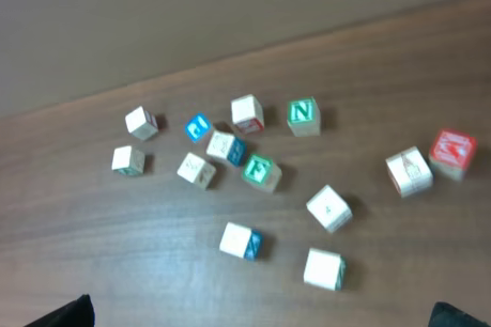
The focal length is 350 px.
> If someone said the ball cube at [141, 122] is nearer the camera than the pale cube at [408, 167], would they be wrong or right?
Wrong.
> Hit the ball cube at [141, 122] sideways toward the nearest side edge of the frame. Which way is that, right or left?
Left.
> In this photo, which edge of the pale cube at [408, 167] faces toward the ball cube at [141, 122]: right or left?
Left.
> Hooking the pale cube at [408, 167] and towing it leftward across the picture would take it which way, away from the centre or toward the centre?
Toward the centre.
